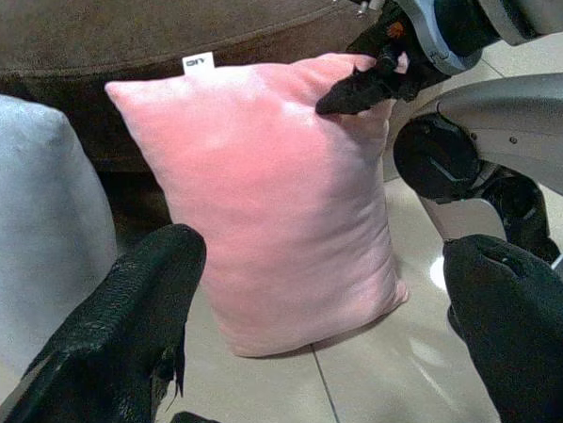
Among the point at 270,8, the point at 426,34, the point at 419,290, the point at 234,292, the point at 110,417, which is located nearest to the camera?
the point at 110,417

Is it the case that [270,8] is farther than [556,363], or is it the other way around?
[270,8]

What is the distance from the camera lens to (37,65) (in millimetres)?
397

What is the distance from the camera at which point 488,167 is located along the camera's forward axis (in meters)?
0.338

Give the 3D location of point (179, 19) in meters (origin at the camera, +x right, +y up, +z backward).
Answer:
(-0.099, 0.187, -0.377)

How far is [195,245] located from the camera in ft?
0.312

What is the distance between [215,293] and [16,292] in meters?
0.224

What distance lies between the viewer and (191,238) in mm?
93

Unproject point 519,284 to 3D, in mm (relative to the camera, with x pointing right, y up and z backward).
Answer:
(46, -14, -73)

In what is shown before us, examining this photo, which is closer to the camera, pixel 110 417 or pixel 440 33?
pixel 110 417

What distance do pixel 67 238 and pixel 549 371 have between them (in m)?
0.452

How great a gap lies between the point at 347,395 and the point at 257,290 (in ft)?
0.703

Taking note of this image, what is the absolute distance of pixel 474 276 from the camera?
0.086 metres

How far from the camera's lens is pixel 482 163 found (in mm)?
339

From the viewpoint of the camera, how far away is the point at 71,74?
40.1 cm

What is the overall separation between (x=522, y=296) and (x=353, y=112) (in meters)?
0.286

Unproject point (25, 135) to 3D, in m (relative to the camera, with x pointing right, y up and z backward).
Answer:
(-0.236, 0.071, -0.361)

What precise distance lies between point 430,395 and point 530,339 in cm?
52.0

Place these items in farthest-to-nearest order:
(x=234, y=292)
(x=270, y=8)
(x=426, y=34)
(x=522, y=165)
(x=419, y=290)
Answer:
(x=419, y=290) > (x=234, y=292) > (x=270, y=8) > (x=522, y=165) > (x=426, y=34)

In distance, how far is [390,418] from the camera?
50.0 centimetres

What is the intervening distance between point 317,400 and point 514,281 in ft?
1.682

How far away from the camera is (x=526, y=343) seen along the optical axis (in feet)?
0.231
